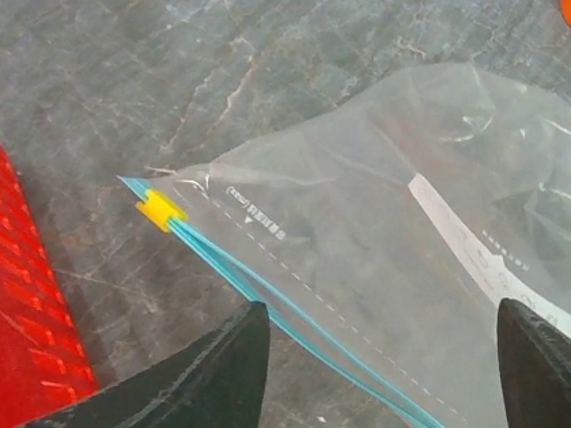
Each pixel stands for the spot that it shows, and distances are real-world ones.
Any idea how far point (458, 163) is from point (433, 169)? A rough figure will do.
roughly 2 cm
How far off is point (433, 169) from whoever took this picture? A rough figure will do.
roughly 39 cm
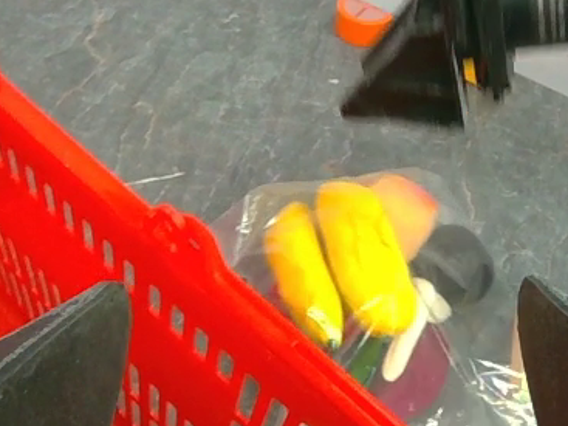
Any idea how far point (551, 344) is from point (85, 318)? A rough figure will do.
roughly 9 cm
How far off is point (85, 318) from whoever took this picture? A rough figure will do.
roughly 12 cm
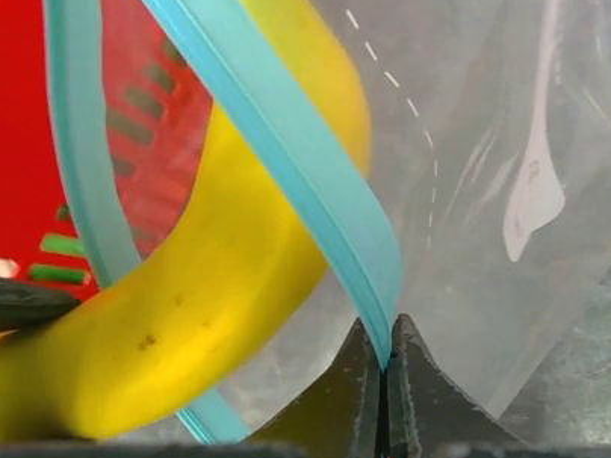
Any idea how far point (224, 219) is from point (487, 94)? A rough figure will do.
roughly 25 cm
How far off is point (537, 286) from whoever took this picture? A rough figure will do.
roughly 32 cm
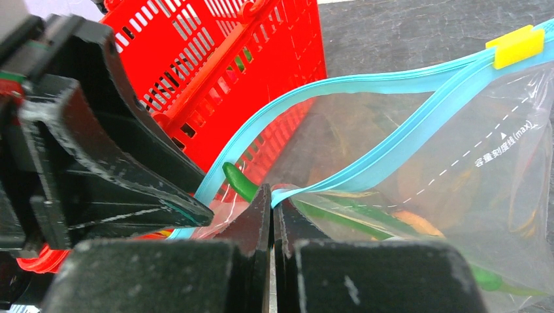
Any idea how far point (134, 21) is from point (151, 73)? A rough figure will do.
roughly 9 cm
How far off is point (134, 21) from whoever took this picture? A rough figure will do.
roughly 48 cm
